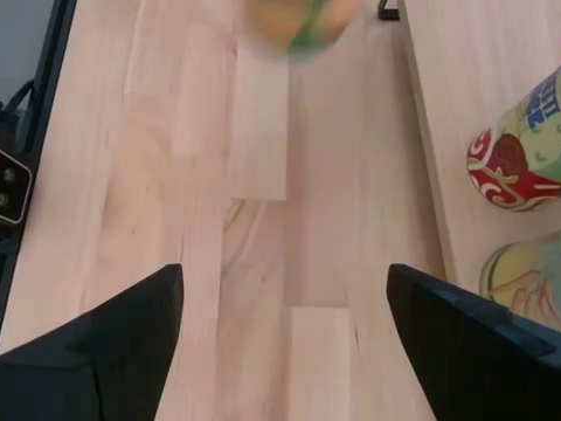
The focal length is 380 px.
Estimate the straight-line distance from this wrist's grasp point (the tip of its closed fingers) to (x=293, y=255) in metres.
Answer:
0.17

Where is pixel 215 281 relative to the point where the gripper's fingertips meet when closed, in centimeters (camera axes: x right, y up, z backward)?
(-5.0, -3.2, -16.1)

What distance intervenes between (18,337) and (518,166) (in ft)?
1.09

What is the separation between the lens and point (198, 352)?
10.08 inches

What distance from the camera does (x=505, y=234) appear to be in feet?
0.82

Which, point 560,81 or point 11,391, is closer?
point 11,391

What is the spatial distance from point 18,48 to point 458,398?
159.4 centimetres

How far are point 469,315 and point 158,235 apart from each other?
0.24 m

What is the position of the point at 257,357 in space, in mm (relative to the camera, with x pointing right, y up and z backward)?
(-16, -101, -259)

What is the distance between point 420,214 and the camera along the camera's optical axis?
29.9 centimetres

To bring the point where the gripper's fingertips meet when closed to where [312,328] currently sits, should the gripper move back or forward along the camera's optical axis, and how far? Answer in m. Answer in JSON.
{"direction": "forward", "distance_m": 0.157}

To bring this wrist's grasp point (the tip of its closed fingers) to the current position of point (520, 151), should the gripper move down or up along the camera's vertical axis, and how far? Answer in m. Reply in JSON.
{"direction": "up", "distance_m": 0.051}

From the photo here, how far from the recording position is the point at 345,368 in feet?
0.86

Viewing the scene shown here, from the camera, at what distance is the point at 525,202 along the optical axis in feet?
0.78

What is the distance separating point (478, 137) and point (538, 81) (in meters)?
0.08

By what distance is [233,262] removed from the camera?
27.5cm

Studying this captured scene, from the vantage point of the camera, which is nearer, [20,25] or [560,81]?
[560,81]

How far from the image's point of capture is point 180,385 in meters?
0.25

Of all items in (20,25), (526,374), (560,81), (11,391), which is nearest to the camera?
(11,391)

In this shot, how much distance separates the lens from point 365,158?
0.31 meters

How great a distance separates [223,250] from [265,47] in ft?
0.61

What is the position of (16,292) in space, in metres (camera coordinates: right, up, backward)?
(-0.187, -0.058, -0.255)

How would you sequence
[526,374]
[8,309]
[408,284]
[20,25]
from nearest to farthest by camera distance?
[526,374]
[408,284]
[8,309]
[20,25]

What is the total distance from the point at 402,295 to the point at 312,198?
19.8cm

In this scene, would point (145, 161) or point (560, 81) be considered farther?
point (145, 161)

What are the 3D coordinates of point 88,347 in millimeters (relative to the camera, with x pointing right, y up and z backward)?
(-31, -22, -59)

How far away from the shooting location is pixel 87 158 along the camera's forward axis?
290mm
